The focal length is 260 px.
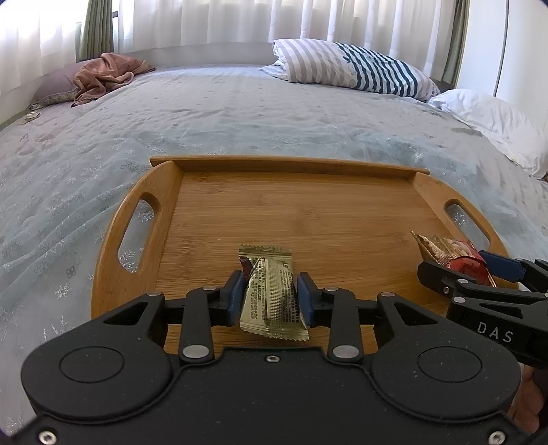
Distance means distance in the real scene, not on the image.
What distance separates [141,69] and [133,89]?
1.737ft

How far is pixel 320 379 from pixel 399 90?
1.341 meters

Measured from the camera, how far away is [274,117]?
497 millimetres

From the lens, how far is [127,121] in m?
0.454

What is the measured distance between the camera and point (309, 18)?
3.778ft

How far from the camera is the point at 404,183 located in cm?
31.7

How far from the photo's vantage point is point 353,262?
202 millimetres

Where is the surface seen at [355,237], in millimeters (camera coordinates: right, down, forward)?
(75, 20, 225)

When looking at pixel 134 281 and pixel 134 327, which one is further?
pixel 134 281

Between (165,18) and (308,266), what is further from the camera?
(165,18)

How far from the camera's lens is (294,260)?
0.652ft

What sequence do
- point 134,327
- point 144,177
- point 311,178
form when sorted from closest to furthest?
point 134,327, point 144,177, point 311,178

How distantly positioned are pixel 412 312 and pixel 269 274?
0.094m

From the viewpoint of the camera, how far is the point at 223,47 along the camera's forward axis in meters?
1.243

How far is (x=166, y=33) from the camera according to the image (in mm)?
1130

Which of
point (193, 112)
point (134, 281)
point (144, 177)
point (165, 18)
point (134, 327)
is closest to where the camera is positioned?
point (134, 327)

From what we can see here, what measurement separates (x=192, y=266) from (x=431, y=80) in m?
1.481

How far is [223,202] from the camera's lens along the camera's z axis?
246mm

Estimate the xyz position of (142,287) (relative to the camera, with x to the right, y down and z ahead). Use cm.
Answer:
(-9.0, 4.8, 15.3)

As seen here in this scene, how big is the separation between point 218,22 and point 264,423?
5.343ft

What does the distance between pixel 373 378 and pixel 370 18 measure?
176.6 centimetres

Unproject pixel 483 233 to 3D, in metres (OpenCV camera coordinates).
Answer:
(0.237, 0.020, 0.217)

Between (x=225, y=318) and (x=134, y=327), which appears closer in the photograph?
(x=134, y=327)
